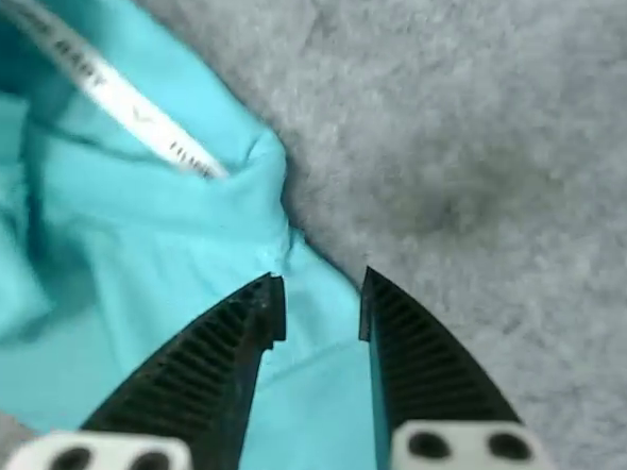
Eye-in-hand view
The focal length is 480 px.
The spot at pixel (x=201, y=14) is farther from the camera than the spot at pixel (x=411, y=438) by 1.4 inches.
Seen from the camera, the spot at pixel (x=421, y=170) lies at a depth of 5.3 inches.
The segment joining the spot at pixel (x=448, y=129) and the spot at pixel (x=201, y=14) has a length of 2.7 inches.
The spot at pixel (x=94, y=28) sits 4.7 inches from the camera.
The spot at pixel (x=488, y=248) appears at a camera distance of 5.8 inches.
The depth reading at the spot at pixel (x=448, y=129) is 5.0 inches.
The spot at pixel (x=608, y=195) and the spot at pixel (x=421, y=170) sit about 2.1 inches from each other.
